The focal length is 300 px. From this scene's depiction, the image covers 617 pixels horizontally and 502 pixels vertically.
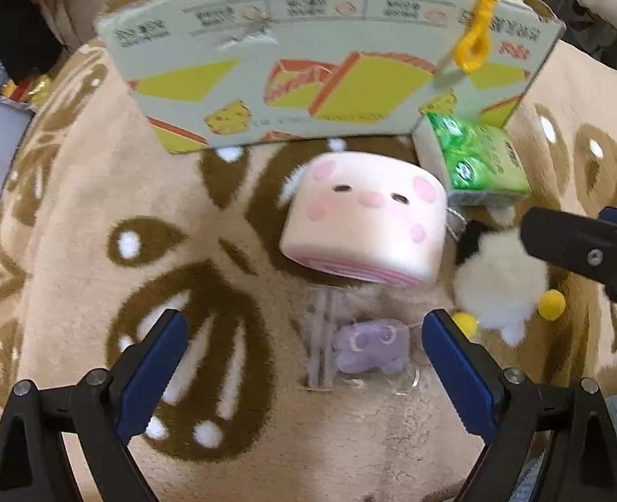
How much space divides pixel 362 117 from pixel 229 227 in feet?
0.341

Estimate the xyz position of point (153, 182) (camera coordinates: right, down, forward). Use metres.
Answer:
(-0.105, -0.045, 0.182)

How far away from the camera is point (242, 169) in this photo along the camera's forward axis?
18.5 cm

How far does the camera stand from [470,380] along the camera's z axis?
0.073 meters

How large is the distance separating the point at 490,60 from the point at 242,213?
0.563 ft

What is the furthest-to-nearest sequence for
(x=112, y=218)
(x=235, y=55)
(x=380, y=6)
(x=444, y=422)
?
(x=112, y=218) > (x=444, y=422) > (x=235, y=55) > (x=380, y=6)

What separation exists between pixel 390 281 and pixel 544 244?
0.076 meters

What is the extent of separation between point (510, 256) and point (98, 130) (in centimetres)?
31.2

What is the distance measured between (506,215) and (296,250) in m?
0.152

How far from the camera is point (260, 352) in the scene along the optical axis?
161 millimetres

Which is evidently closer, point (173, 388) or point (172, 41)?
point (172, 41)

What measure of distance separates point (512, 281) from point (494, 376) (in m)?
0.080

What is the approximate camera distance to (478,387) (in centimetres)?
6.8

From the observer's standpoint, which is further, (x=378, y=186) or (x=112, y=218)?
(x=112, y=218)

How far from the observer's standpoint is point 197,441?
0.145 m

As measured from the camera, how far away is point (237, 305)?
166 mm

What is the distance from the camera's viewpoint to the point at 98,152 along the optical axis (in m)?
0.192

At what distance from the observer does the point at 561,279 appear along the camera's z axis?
0.530 feet

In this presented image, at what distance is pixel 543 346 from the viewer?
0.508ft

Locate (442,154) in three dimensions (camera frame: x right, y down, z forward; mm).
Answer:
(75, -53, 152)

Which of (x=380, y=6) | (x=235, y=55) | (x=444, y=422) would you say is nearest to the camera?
(x=380, y=6)

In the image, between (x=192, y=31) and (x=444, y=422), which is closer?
(x=192, y=31)

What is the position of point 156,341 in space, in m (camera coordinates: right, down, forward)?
(-0.049, 0.030, 0.087)
